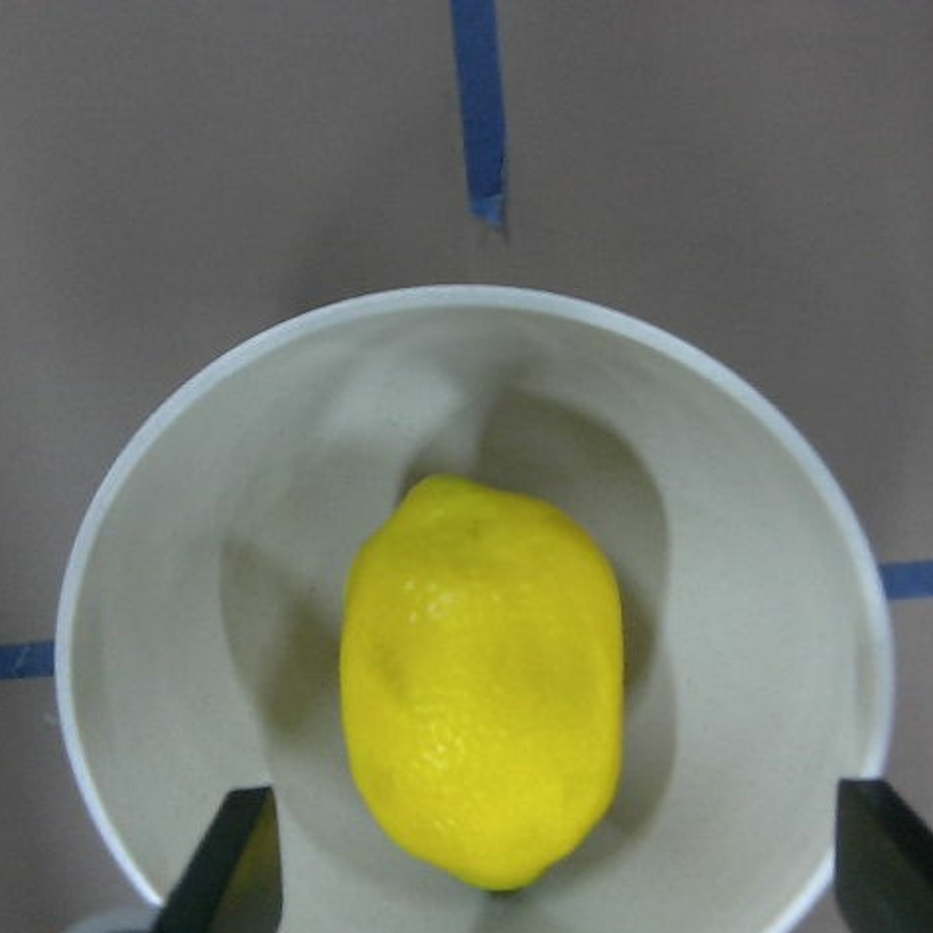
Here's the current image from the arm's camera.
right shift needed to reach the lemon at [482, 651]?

no

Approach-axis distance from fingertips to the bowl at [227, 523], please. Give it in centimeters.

4.6

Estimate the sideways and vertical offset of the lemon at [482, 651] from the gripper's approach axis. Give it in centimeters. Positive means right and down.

-1.2, -2.3

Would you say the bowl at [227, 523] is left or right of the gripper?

left

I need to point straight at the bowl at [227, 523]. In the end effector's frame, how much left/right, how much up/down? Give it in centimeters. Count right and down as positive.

-6.8, -4.2

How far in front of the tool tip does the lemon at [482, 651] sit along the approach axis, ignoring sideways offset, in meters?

0.014

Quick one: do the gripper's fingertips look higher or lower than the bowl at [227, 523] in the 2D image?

lower

